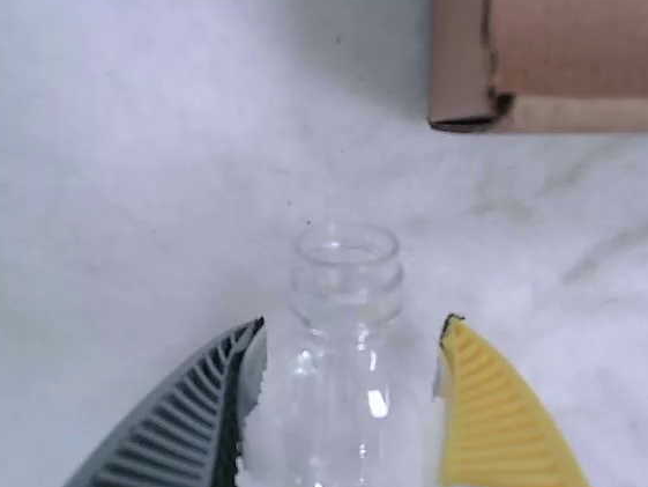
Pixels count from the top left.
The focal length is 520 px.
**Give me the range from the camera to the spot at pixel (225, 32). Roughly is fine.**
about 12 cm

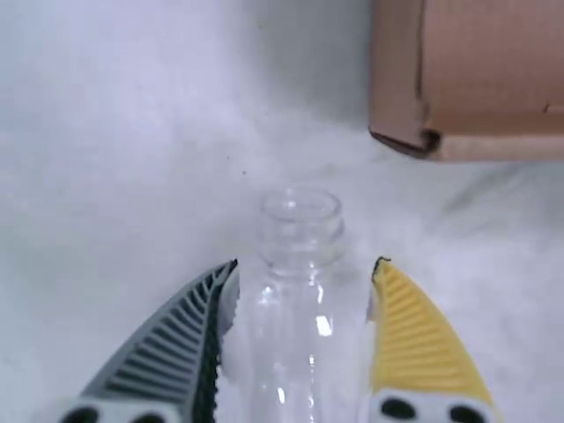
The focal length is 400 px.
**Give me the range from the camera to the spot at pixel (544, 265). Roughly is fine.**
about 13 cm

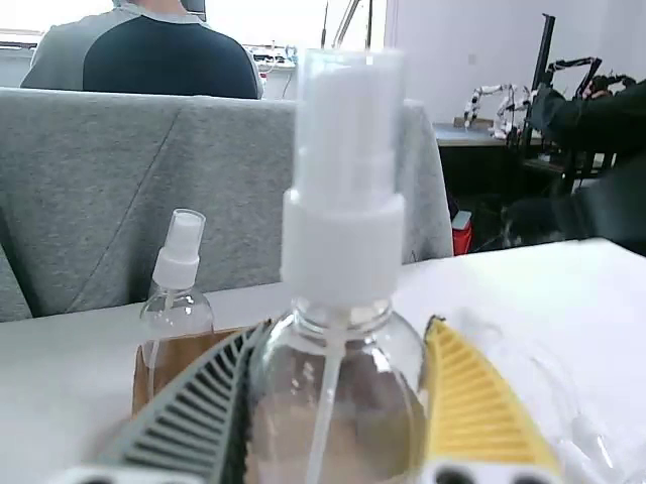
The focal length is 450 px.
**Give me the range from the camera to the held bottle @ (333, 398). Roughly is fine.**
about 9 cm

